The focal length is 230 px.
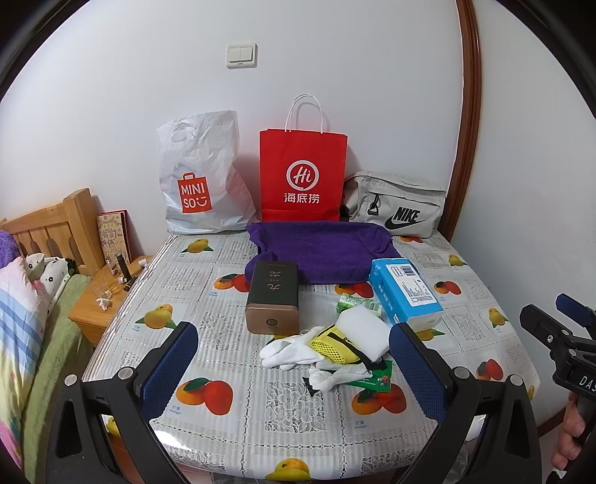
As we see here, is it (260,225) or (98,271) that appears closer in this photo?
(260,225)

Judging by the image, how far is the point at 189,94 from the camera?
1.694 feet

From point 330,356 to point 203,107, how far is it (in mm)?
724

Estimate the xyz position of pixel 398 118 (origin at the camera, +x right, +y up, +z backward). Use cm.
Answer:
(34.1, 46.0, -59.1)

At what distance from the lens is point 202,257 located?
0.521 metres

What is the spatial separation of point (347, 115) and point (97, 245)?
3.475 feet

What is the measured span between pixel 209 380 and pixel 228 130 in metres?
0.504

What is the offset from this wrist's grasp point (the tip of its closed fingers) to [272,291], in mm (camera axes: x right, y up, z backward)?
(-33, -17, -223)

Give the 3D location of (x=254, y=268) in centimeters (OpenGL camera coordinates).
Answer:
(-7.0, -1.9, -40.5)

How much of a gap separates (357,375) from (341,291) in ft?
0.656

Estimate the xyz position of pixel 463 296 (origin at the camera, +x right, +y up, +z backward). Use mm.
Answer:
(413, -92, -440)

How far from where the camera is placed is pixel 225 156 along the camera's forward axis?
48.3cm

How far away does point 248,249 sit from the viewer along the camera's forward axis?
558mm

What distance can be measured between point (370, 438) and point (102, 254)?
3.506ft

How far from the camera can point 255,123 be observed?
59.4cm

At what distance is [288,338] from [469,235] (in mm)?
790

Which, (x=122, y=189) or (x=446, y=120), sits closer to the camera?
(x=446, y=120)

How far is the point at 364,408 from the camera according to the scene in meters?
0.255

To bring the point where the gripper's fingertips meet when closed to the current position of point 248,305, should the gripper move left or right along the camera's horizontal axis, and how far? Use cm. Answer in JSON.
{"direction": "left", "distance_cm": 6.7}

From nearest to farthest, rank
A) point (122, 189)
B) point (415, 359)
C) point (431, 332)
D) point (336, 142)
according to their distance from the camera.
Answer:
point (415, 359) → point (431, 332) → point (336, 142) → point (122, 189)

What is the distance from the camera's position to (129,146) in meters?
0.577

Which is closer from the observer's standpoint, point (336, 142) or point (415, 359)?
point (415, 359)

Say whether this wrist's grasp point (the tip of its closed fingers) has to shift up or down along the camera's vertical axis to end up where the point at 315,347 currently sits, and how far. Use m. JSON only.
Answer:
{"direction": "down", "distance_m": 0.084}

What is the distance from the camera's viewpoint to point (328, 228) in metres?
0.623

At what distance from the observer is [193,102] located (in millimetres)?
533

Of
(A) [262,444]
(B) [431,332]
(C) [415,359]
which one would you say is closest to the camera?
(C) [415,359]

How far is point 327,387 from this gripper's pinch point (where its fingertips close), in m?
0.193
